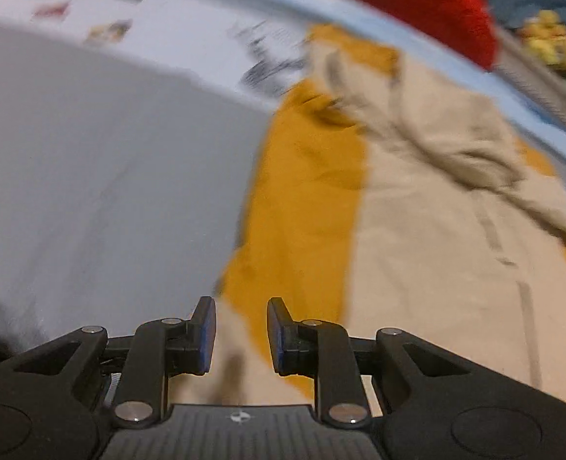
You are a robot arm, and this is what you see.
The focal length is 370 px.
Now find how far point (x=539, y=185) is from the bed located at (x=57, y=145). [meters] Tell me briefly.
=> They're about 0.772 meters apart.
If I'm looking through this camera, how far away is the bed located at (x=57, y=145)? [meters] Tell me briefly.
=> I'd say 0.277 meters.
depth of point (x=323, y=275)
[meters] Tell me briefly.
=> Point (x=323, y=275) sits about 0.290 meters away.
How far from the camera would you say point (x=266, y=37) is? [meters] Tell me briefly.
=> Close to 0.555 meters.
